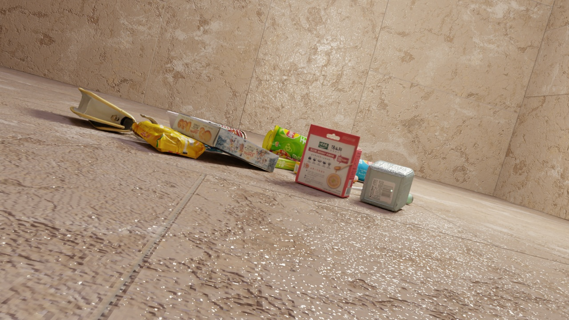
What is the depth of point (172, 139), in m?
0.79
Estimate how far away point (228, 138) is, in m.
0.90
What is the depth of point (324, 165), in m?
0.82
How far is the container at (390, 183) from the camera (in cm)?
85.6
